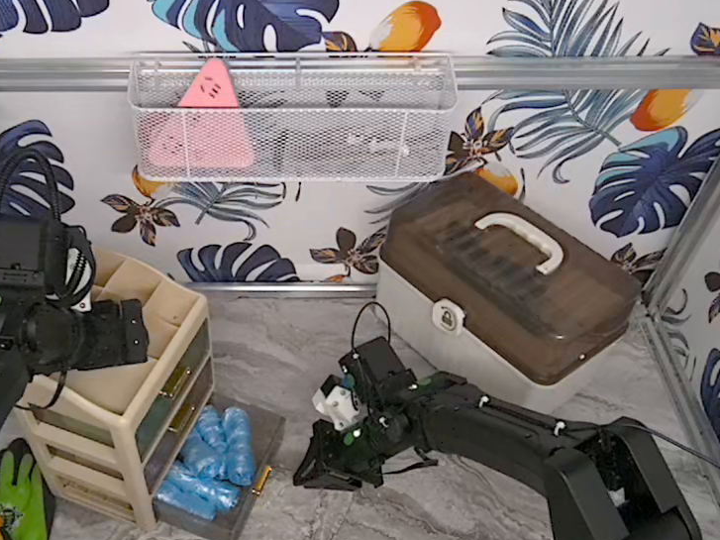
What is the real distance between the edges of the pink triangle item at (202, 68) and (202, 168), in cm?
11.9
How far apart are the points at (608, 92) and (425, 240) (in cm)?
31.7
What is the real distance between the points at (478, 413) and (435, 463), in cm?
15.7
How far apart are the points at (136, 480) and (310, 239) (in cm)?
54.9
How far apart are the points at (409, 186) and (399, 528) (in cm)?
51.8
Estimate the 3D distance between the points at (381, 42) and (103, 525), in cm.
72.1
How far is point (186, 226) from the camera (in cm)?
119.3
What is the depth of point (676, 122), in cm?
103.5
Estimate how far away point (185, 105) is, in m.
0.916
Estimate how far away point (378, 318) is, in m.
1.191
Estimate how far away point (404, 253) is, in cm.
107.5
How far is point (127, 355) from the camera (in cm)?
75.7
